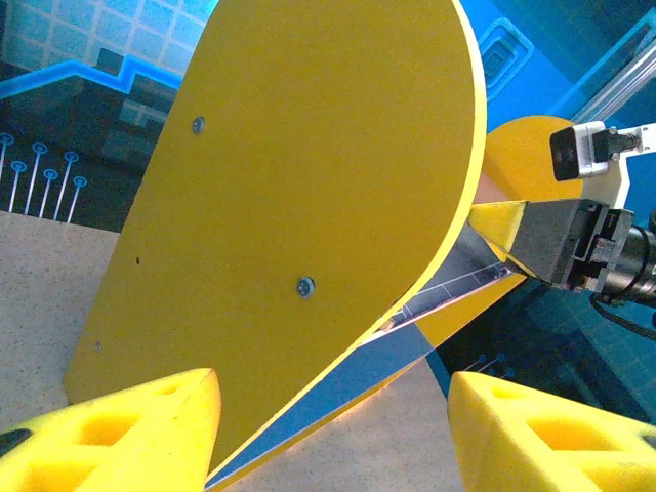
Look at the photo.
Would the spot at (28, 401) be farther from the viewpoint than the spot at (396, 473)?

no

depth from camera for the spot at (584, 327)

29 inches

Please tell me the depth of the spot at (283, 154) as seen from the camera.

8 inches

